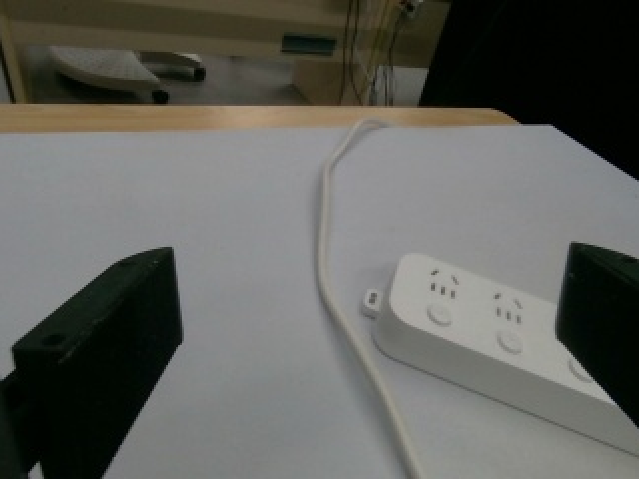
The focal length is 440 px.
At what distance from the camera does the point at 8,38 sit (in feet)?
3.58

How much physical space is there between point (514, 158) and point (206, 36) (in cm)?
113.1

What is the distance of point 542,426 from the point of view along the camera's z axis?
0.24 m

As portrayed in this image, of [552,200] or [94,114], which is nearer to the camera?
[94,114]

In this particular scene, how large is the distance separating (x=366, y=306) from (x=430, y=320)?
0.04 meters

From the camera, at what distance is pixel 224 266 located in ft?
0.93

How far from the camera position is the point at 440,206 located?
39.9cm

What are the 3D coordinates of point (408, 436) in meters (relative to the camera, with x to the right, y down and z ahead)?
(0.044, 0.098, 0.214)

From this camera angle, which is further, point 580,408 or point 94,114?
point 94,114

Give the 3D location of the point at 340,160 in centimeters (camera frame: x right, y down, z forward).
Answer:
(2.1, -7.7, 42.6)

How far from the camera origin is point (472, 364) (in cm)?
23.9

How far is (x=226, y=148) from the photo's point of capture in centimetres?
39.9

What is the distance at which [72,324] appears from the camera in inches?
2.61

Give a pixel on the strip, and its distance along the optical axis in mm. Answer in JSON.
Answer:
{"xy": [508, 350], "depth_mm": 238}

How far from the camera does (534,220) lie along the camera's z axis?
0.42 meters

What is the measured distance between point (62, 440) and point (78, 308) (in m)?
0.02

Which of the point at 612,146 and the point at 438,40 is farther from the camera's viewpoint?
the point at 438,40

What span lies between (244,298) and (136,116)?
0.899 ft
